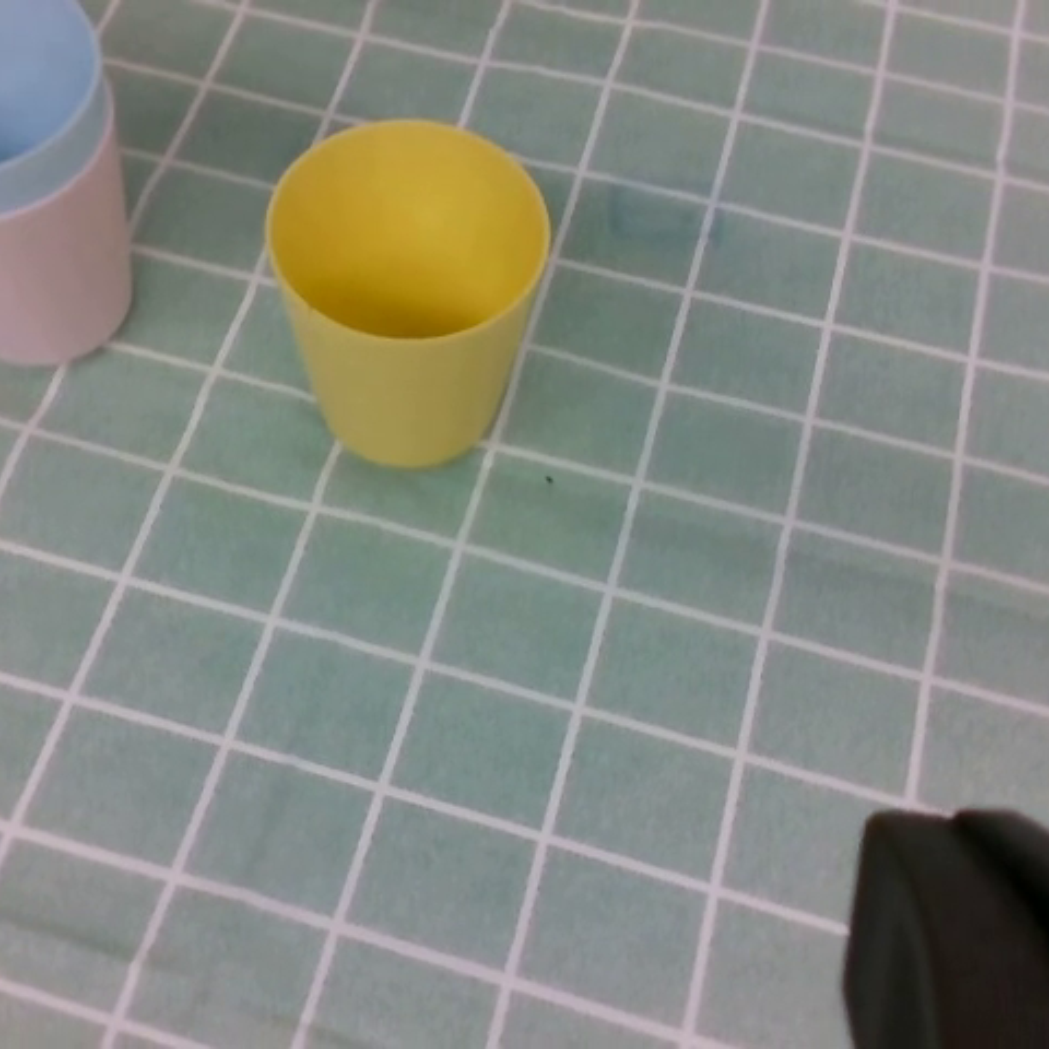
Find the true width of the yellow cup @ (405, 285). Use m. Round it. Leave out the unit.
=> 0.07
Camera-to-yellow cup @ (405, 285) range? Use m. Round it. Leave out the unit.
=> 0.43
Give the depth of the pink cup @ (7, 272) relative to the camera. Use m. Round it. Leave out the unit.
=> 0.39
